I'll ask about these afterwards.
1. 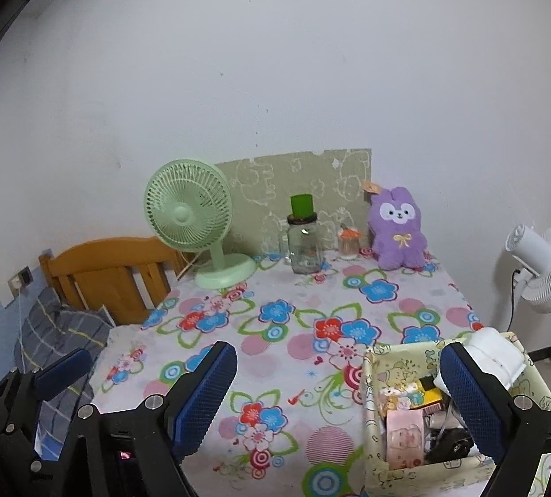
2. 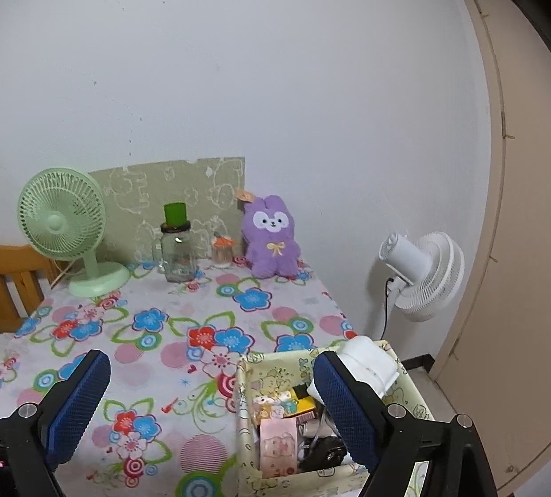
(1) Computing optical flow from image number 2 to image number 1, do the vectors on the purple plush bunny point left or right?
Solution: right
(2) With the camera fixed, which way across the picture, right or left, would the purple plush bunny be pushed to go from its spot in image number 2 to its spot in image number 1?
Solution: right
